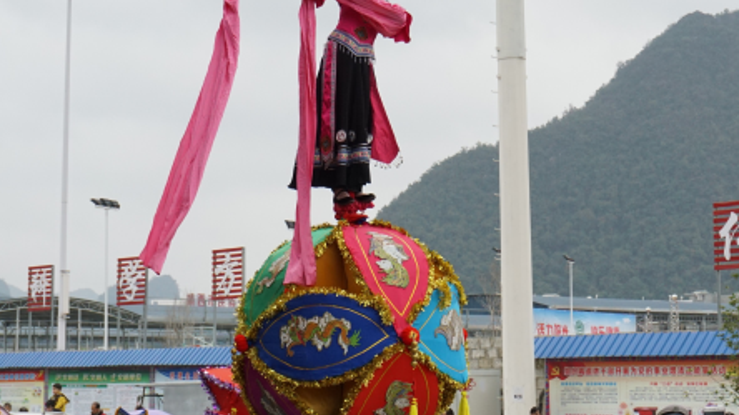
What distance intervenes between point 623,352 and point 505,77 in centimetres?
1018

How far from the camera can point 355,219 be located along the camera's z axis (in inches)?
251

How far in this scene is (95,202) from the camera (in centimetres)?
4013

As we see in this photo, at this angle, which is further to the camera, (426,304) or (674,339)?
(674,339)

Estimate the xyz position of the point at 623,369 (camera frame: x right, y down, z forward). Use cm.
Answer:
(450, 286, 2079)

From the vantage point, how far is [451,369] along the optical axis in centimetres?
629

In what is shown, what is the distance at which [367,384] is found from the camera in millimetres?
5901

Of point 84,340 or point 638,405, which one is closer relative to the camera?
point 638,405

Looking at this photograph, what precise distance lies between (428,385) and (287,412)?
74cm

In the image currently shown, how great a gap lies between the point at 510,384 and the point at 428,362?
6346 mm

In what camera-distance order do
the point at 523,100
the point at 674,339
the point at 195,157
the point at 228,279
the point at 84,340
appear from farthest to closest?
1. the point at 84,340
2. the point at 228,279
3. the point at 674,339
4. the point at 523,100
5. the point at 195,157

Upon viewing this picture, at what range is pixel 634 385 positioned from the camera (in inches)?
812

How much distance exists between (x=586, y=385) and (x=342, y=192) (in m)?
15.8

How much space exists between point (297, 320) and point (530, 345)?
6.40 metres

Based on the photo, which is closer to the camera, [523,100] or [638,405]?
[523,100]

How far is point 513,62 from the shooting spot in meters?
11.8

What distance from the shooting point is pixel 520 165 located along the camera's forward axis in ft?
38.9

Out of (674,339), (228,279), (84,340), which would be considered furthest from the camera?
(84,340)

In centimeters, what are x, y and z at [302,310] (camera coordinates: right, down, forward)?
(-34, 52, 599)

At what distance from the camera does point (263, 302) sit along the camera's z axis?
6.25m

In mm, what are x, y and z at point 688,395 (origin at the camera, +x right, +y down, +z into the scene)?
(5413, 3196, 19890)

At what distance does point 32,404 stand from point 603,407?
15284 mm

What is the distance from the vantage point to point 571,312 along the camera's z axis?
137 ft
